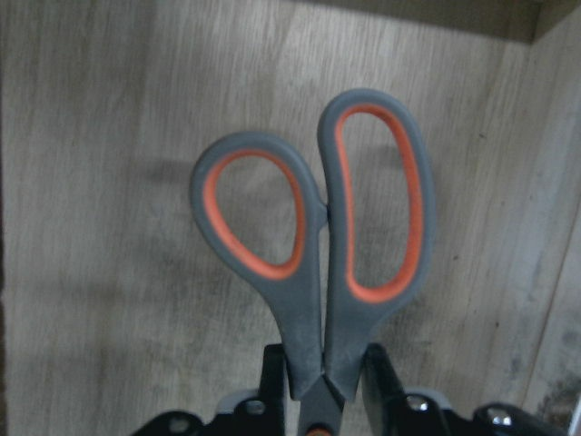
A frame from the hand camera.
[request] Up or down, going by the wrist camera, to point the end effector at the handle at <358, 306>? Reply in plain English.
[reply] In this camera frame, the fingers aim at the handle at <358, 306> once they move up.
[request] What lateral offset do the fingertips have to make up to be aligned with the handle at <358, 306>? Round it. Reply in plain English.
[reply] The left-right offset of the handle at <358, 306> with respect to the end effector is 1 centimetre right.
